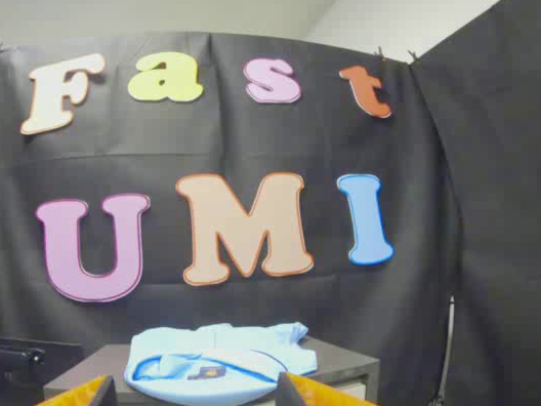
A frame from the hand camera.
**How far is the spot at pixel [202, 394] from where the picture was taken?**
255 mm

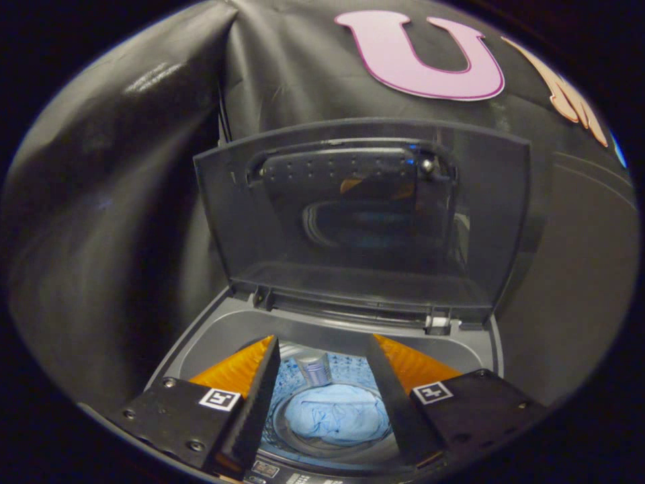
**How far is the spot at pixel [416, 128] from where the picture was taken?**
135 mm

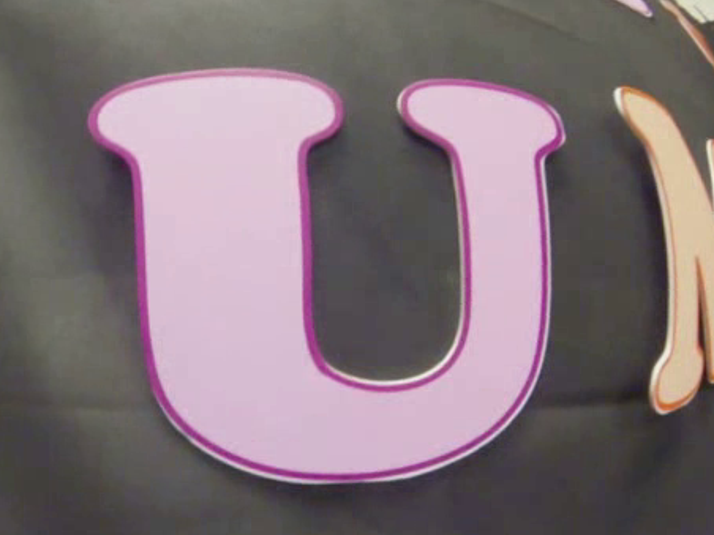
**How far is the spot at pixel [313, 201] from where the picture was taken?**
309 mm

